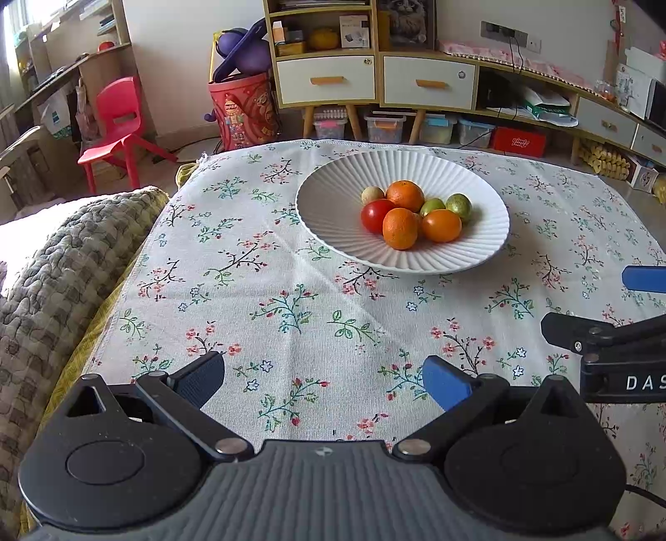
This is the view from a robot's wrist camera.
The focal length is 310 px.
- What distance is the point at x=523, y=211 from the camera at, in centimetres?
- about 33.2 cm
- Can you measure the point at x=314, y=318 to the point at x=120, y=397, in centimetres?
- about 17.9 cm
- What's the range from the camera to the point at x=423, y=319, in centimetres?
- about 24.0 cm
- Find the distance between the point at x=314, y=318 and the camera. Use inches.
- about 9.7 in
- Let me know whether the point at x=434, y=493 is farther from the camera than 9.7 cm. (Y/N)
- N
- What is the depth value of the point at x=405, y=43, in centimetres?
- about 99.7 cm
